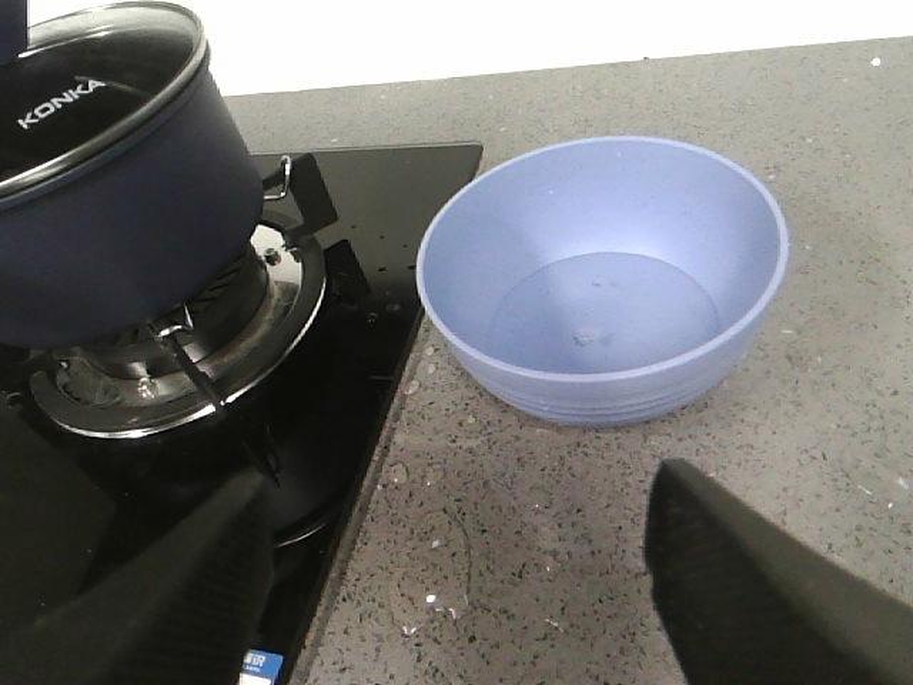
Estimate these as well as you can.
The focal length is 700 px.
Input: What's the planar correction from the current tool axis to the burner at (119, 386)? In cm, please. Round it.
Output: Left: 18 cm; down: 9 cm
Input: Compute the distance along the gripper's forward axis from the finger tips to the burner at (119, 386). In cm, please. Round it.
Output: 24 cm
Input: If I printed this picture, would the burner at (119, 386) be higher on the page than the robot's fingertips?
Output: Yes
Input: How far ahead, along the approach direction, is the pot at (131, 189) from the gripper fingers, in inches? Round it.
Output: 7 in
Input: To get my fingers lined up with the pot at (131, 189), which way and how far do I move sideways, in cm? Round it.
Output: Left: 13 cm
